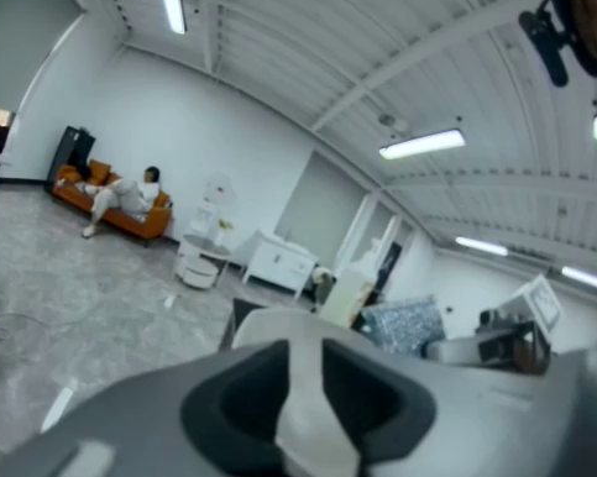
what is distance of the surface at (179, 131) to the camera
Report lengths in metres. Just the number.
=> 2.26
Please report the distance between the lens and the surface at (399, 136). Report lengths in metres. Just the number.
=> 2.25
Distance of the surface at (475, 232) from the lens in metres? Just the number.
=> 2.98
Let me know the depth of the surface at (338, 163). Report lengths in metres. Just the number.
=> 3.30
